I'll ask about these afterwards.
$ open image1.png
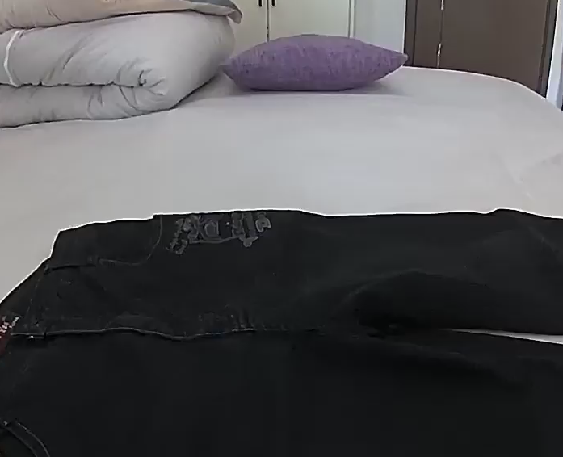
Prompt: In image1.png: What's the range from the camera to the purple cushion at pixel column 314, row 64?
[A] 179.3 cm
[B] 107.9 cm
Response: B

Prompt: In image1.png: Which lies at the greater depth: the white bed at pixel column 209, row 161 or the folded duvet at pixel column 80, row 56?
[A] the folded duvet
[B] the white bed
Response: A

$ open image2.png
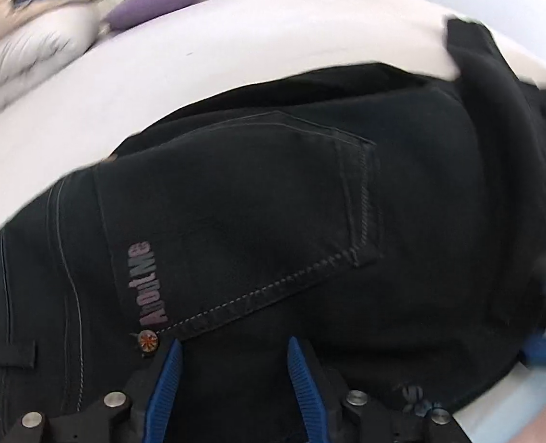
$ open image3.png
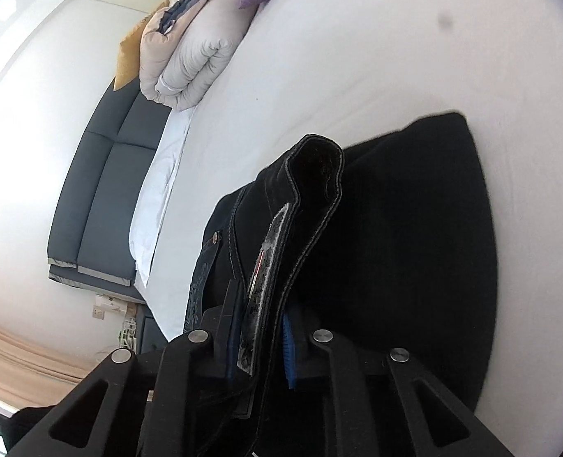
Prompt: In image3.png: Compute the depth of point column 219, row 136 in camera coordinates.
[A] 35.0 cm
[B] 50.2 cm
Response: B

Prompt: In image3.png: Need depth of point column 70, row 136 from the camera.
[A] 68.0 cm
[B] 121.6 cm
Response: B

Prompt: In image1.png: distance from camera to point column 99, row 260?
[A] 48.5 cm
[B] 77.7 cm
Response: A

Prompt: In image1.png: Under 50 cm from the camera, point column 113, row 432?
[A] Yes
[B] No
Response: A

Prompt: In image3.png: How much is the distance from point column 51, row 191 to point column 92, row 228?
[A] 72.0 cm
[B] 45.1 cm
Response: B

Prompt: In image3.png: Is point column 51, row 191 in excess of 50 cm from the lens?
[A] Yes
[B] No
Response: A

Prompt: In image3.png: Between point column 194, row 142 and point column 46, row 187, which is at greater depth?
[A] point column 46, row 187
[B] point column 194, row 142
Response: A

